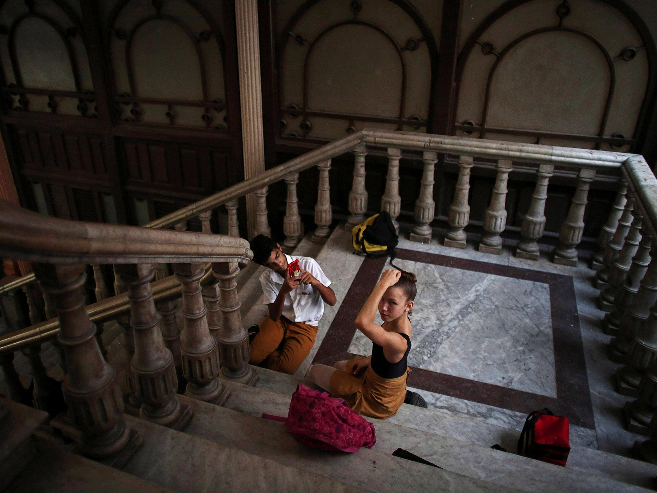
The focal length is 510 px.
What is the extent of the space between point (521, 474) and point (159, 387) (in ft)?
5.05

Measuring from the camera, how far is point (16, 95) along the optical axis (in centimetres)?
684

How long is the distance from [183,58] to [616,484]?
554 centimetres

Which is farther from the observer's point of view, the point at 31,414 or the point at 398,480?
the point at 398,480

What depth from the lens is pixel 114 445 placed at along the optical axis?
5.38ft

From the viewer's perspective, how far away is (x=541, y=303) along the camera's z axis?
3.84 metres

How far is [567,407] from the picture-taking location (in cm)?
299

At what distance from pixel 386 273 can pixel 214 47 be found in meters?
4.10

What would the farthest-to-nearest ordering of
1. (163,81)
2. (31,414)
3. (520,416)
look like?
(163,81), (520,416), (31,414)

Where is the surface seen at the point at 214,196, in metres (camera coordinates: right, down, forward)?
(-1.08, -0.48, 4.84)

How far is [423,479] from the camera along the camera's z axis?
1.91m

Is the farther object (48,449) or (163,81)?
(163,81)

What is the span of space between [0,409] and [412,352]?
2.53 meters

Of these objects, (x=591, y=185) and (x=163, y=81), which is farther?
(x=163, y=81)

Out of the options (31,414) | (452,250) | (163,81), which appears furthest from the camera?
(163,81)

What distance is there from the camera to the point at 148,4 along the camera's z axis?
5.65 m

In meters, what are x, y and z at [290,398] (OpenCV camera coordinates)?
(-0.19, 0.76, 2.54)

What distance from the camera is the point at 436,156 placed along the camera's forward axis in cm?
426

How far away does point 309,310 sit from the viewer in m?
3.45

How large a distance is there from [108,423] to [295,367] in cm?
178

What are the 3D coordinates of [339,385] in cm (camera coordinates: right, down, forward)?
(6, 77, 282)

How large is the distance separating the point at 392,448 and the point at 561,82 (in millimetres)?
3574

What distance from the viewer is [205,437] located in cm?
201
